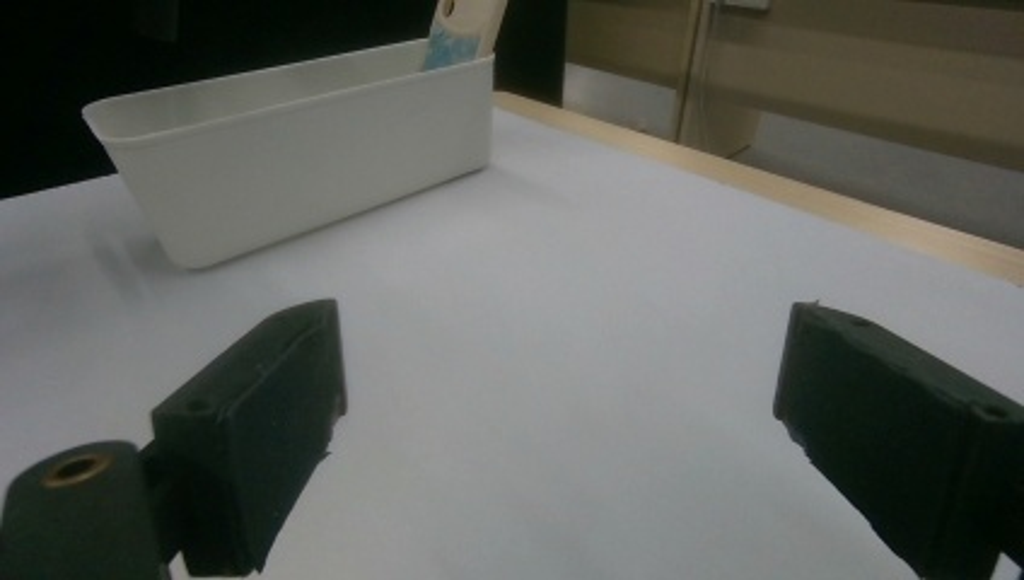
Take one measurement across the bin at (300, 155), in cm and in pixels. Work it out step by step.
True span ≈ 25.8 cm
Edge pixels: (130, 190), (491, 84)
Span in the image = √((491 − 130)² + (190 − 84)²) = 376 px
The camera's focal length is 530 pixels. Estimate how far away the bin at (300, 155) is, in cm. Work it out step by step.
Distance = focal length × true span / span in the image = 530 × 25.8 / 376 = 36.4 cm
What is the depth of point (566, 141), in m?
0.515
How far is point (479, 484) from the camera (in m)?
0.219
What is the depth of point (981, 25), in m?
1.166
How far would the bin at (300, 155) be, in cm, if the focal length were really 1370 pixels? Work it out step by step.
Distance = focal length × true span / span in the image = 1370 × 25.8 / 376 = 94.0 cm
